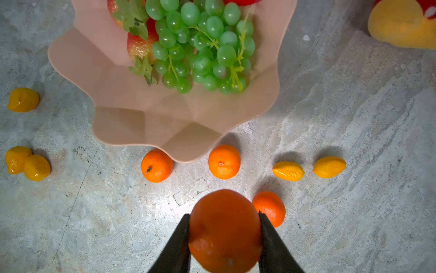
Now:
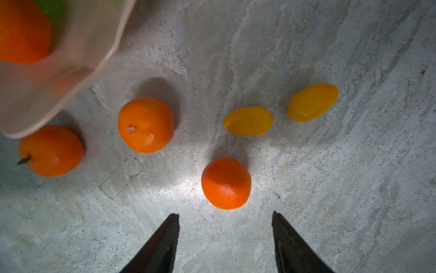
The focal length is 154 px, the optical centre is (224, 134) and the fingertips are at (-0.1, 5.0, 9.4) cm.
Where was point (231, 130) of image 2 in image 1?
[275, 174]
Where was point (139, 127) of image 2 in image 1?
[226, 164]
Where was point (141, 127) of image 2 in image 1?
[227, 164]
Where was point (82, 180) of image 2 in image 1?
[163, 188]
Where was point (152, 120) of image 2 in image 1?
[233, 161]
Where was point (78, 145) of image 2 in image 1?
[173, 165]
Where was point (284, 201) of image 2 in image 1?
[303, 231]
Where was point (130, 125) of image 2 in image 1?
[221, 162]
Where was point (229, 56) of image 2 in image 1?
[279, 129]
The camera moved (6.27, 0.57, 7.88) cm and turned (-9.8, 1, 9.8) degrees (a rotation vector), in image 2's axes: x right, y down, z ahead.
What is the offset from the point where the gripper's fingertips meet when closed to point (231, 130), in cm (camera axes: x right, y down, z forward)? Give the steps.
Same point in image 1: (275, 174)
Lens distortion: small
Without the rotation = (275, 174) rotated by (9.8, -1, -9.8) degrees = (275, 138)
Disparity in x = 275 − 231 = 44 px
Pixels from centre = 275 − 224 = 51 px
Depth = (focal length × move right − pixels from centre × move ahead) ÷ disparity = (154 × 6.27 − 51 × 7.88) ÷ 44 = (965.58 − 401.88) ÷ 44 = 563.7 ÷ 44 = 12.8 cm
Right of the camera = (x − centre x) × depth ÷ focal length = (231 − 224) × 12.8 ÷ 154 = 0.6 cm
Down from the camera = (y − centre y) × depth ÷ focal length = (130 − 134) × 12.8 ÷ 154 = -0.3 cm
Offset = (right, down, depth) − fingertips = (0.6, -0.3, 12.8) − (-0.1, 5.0, 9.4) = (0.7, -5.3, 3.4) cm
Would the fingertips close on that exact spot? no
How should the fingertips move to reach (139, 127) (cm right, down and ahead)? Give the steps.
Same point in image 1: (226, 164)
Lens distortion: small
Without the rotation = (226, 164) rotated by (9.8, -1, -9.8) degrees = (226, 137)
Disparity in x = 226 − 139 = 87 px
Pixels from centre = 226 − 224 = 2 px
Depth = (focal length × move right − pixels from centre × move ahead) ÷ disparity = (154 × 6.27 − 2 × 7.88) ÷ 87 = (965.58 − 15.76) ÷ 87 = 949.82 ÷ 87 = 10.9 cm
Right of the camera = (x − centre x) × depth ÷ focal length = (139 − 224) × 10.9 ÷ 154 = -6.0 cm
Down from the camera = (y − centre y) × depth ÷ focal length = (127 − 134) × 10.9 ÷ 154 = -0.5 cm
Offset = (right, down, depth) − fingertips = (-6.0, -0.5, 10.9) − (-0.1, 5.0, 9.4) = (-5.9, -5.5, 1.5) cm
Would the fingertips close on that exact spot? no
